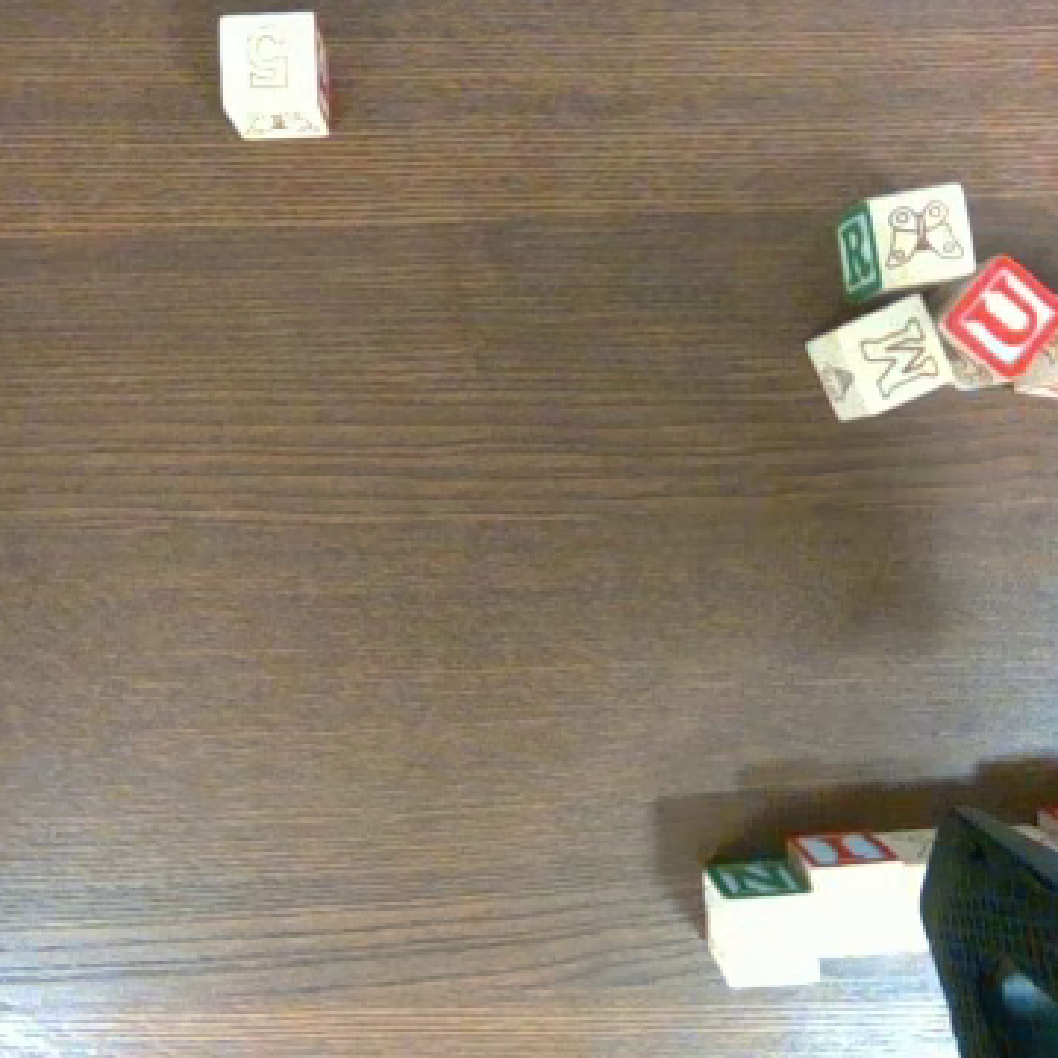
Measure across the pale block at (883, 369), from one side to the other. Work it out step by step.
Actual size ≈ 2.9 cm
Edges: (862, 319), (898, 403)
Apparent size = √((898 − 862)² + (403 − 319)²) = 91 px
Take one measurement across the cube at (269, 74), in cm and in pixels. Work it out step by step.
Actual size ≈ 3.4 cm
Edges: (221, 74), (327, 74)
Apparent size = 327 − 221 = 106 px
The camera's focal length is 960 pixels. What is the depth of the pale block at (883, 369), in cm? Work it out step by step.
Distance = focal length × actual size / apparent size = 960 × 2.9 / 91 = 30.6 cm
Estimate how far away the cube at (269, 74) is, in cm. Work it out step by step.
Distance = focal length × actual size / apparent size = 960 × 3.4 / 106 = 30.8 cm
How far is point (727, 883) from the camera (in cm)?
32.5
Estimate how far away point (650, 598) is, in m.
0.338
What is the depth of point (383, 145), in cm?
33.3
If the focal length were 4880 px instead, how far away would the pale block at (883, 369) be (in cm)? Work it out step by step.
Distance = focal length × actual size / apparent size = 4880 × 2.9 / 91 = 155.5 cm
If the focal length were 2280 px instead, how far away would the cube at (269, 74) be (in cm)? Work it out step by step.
Distance = focal length × actual size / apparent size = 2280 × 3.4 / 106 = 73.1 cm
